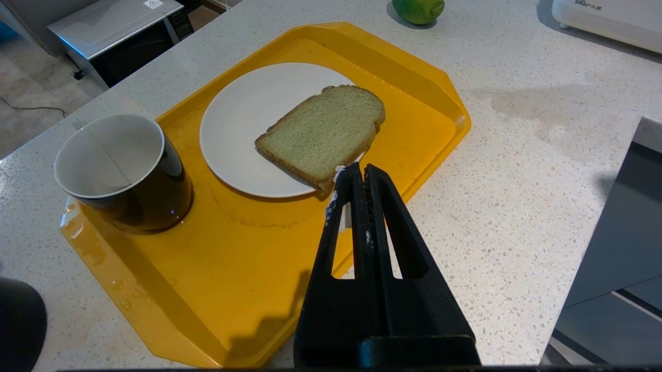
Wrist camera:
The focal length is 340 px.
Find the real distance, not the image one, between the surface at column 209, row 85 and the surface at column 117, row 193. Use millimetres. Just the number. 219
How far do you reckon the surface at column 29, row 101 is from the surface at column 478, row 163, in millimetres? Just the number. 2320
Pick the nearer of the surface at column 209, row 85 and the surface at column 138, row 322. surface at column 138, row 322
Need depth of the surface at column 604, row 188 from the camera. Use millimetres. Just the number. 364
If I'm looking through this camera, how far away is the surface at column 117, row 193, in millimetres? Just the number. 280
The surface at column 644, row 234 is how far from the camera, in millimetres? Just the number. 575
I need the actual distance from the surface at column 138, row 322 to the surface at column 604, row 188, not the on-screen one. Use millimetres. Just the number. 487
